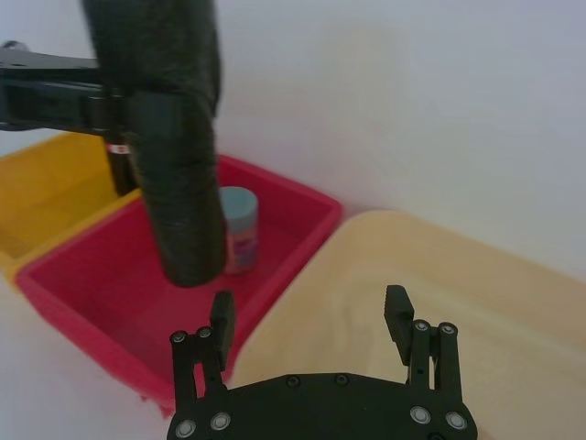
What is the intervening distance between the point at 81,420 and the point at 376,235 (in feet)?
0.972

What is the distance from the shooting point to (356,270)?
1.240 ft

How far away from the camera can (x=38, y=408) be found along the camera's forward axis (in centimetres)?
27.4

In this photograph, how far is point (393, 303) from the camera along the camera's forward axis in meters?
0.162

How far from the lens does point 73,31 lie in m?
0.467

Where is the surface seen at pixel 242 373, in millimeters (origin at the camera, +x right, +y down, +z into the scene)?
(-34, 99, 230)

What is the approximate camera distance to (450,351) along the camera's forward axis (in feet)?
0.446

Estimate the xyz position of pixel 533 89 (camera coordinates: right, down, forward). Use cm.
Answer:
(16.1, -8.8, 24.0)

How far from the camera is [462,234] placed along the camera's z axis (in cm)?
32.7

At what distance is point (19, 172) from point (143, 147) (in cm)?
34.5

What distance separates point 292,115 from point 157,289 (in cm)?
21.9

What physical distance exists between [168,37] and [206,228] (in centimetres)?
10.0

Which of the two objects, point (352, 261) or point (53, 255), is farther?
point (352, 261)

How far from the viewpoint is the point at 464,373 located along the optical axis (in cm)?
30.8

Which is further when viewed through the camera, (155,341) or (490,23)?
(155,341)

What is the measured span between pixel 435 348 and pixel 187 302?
0.257 m

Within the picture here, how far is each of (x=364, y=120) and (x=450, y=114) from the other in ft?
0.241

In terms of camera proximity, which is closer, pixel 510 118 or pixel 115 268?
pixel 510 118

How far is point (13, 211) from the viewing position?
417 mm

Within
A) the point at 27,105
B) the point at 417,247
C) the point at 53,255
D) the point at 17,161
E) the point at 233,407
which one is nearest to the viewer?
the point at 233,407

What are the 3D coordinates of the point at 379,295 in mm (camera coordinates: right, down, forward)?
(85, 76, 361)

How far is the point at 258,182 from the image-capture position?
0.398 m

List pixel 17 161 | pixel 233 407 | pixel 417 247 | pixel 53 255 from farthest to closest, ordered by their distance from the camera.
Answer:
pixel 17 161
pixel 417 247
pixel 53 255
pixel 233 407
